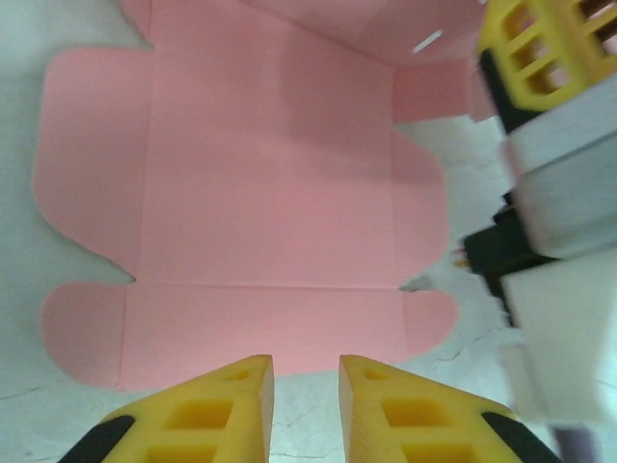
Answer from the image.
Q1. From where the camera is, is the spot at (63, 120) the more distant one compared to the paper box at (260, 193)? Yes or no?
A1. No.

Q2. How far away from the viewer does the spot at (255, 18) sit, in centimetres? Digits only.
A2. 19.7

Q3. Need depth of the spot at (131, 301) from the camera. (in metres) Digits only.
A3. 0.145

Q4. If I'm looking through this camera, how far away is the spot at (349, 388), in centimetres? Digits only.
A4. 7.5

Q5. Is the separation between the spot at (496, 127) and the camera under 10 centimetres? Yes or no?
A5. No.

